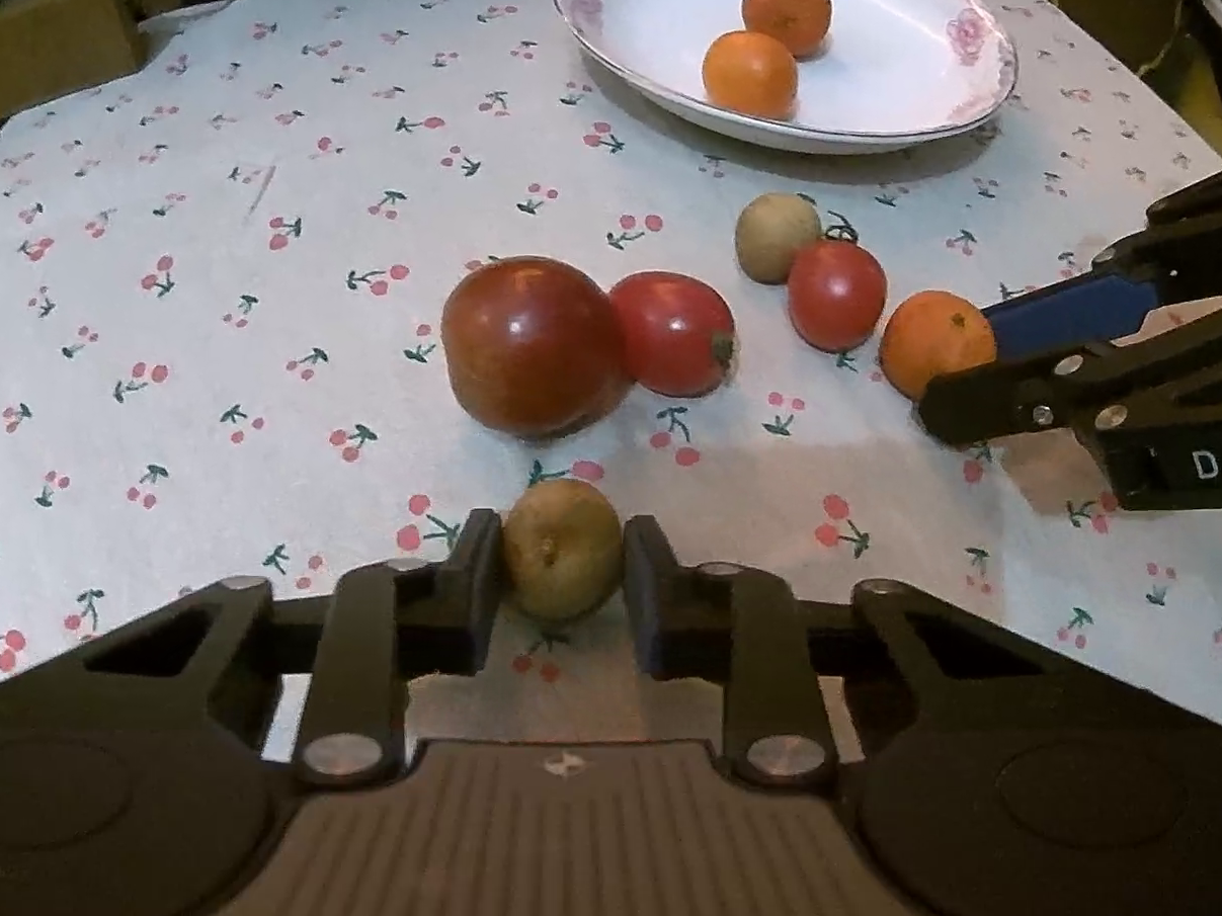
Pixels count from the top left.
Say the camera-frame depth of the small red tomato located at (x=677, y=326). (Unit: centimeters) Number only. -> 17.5
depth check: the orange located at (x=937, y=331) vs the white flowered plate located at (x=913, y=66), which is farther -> white flowered plate
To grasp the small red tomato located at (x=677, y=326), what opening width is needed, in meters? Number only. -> 0.027
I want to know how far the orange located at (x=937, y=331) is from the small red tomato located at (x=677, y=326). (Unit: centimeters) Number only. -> 6.6
